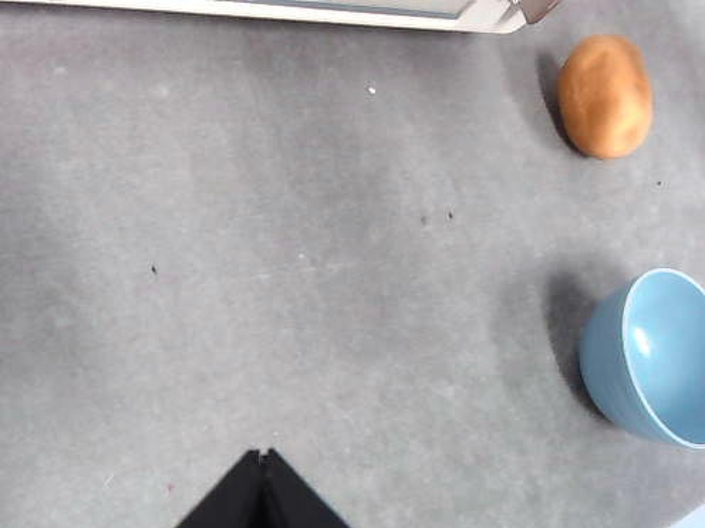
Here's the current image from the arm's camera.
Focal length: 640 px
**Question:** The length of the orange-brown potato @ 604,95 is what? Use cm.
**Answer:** 9.2 cm

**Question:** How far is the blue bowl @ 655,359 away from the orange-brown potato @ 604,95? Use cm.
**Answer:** 19.7 cm

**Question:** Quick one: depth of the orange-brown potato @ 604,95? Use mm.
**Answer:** 474 mm

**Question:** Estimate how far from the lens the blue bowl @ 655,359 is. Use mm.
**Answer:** 474 mm

